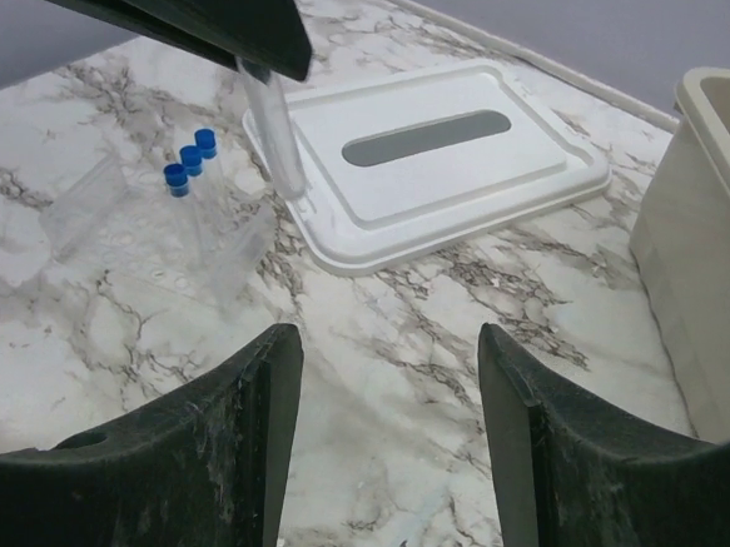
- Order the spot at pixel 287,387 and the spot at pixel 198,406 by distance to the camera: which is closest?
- The spot at pixel 198,406 is in front.
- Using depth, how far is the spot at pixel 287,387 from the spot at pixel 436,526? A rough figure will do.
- approx 21cm
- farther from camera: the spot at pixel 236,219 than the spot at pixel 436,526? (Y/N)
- Y
